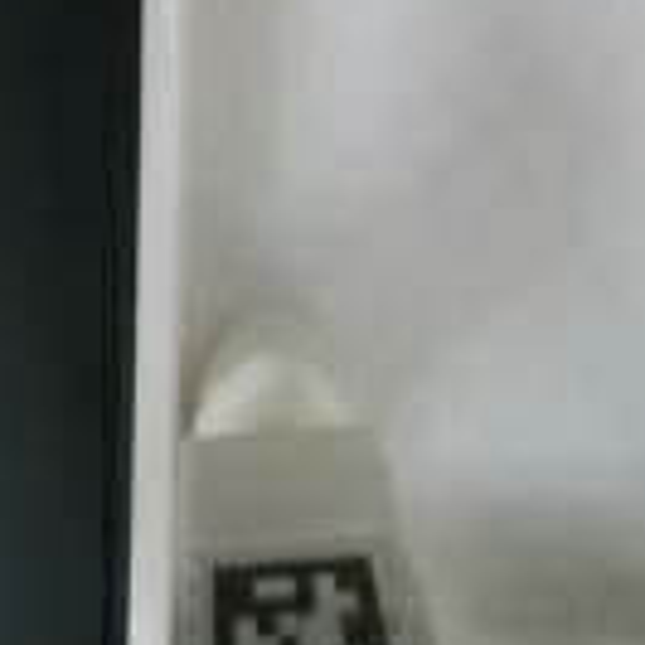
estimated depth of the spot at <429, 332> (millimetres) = 160
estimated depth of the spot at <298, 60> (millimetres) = 151
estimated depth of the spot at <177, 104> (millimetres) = 145
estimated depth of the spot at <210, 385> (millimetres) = 155
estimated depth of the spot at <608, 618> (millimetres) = 171
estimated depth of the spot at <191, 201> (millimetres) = 153
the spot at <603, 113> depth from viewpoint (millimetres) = 159
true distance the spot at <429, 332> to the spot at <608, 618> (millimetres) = 55
